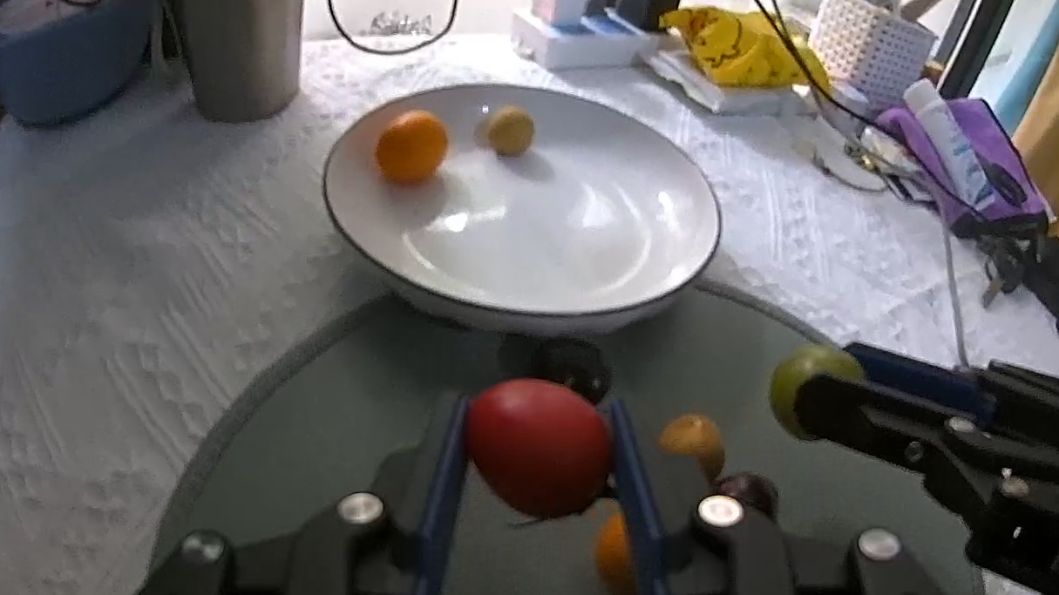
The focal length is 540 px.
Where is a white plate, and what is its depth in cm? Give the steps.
Position in the image: (583, 228)
Edges: (323, 189), (722, 228)
Span in the image = sqrt((722 - 323)^2 + (228 - 189)^2) = 401 px
Actual span ≈ 16.8 cm
Depth = focal length * actual span / span in the image = 540 * 16.8 / 401 = 22.6 cm
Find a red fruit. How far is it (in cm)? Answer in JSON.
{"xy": [539, 455], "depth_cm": 10.4}
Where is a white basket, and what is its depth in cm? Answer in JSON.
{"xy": [872, 43], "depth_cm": 37.9}
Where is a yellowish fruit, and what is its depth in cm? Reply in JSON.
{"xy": [510, 128], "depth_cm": 26.9}
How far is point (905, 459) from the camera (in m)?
0.103
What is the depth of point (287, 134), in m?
0.275
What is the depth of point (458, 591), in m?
0.135
